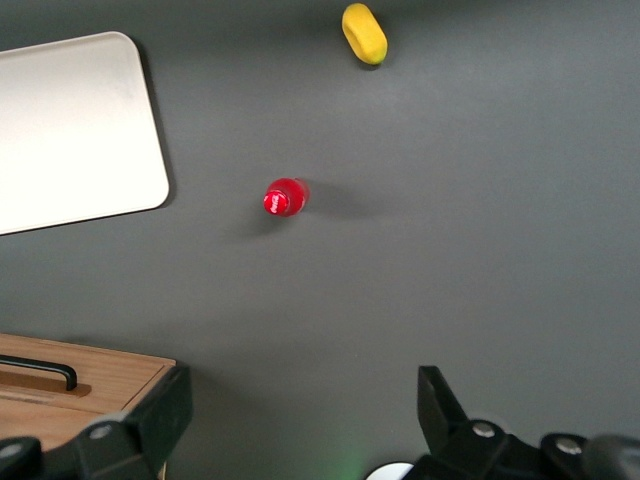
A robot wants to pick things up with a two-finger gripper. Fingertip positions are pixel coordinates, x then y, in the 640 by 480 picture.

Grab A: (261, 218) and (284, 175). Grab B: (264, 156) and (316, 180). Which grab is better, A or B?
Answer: A

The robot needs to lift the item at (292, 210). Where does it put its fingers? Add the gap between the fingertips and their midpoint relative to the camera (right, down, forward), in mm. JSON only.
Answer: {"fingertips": [[277, 178], [294, 220]], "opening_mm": 57, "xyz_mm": [-49, -52, 490]}

